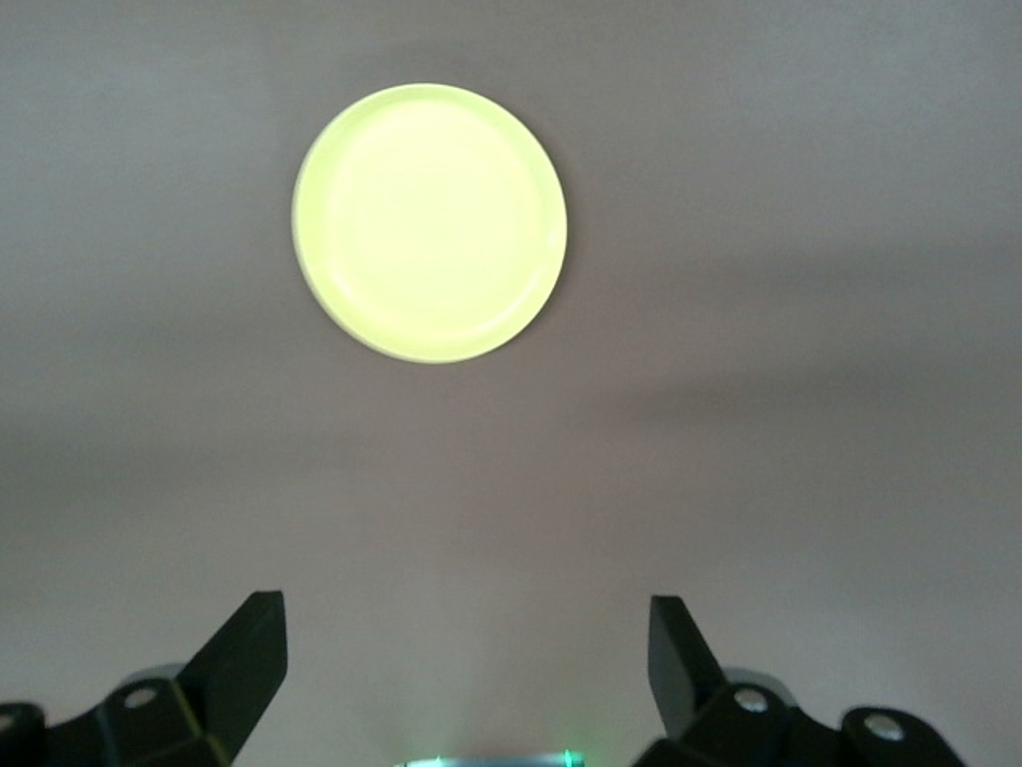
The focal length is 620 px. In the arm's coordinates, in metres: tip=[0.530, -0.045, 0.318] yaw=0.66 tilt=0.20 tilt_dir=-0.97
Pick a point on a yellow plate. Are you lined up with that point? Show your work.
Yellow plate: pixel (431, 219)
Where the gripper would land: (501, 338)
Offset right in the picture: about -0.048 m
Offset up in the picture: about 0.085 m
Picture right, in the arm's axes = (cos(yaw), sin(yaw)) = (cos(0.66), sin(0.66)) = (0.790, 0.613)
Picture up, in the arm's axes = (-sin(yaw), cos(yaw)) = (-0.613, 0.790)
Move = offset right * picture right + offset up * picture up = -0.048 * (0.790, 0.613) + 0.085 * (-0.613, 0.790) = (-0.090, 0.038) m
New position = tip + move = (0.530, -0.045) + (-0.090, 0.038) = (0.440, -0.007) m
Distance to move = sqrt((-0.090)^2 + 0.038^2) = 0.098 m
Lined up (within 0.02 m)? 0.098 >= 0.02, so no
